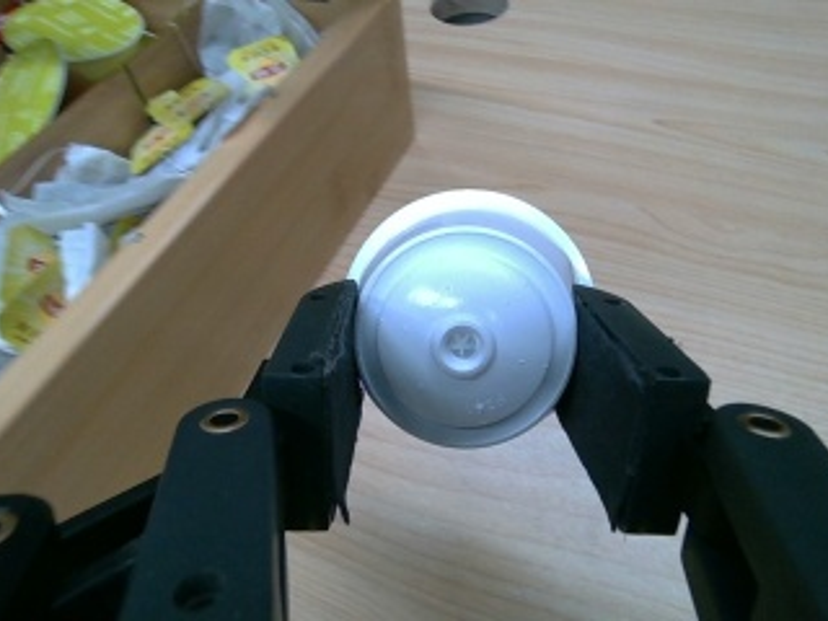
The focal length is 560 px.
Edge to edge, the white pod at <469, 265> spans 36 mm.
